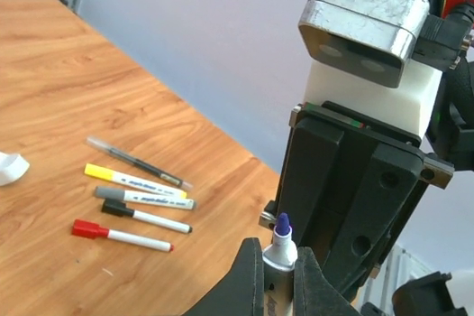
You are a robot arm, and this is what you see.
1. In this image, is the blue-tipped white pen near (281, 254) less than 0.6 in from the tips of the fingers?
no
